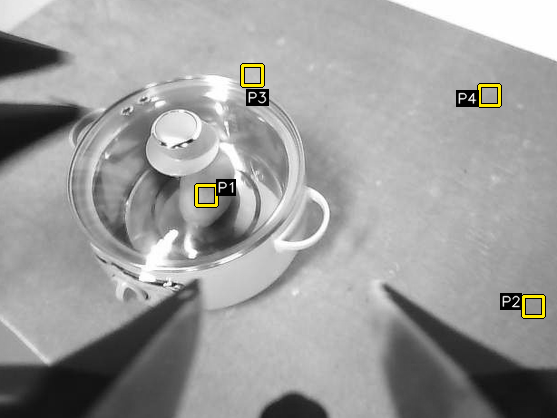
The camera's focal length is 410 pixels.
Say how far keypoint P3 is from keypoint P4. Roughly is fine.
0.37 meters.
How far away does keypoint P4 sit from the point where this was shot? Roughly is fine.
0.63 meters.
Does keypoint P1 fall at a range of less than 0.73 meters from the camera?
Yep.
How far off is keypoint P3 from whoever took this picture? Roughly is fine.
0.67 meters.
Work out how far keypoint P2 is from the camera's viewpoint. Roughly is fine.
0.47 meters.
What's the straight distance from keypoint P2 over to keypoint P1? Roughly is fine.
0.40 meters.
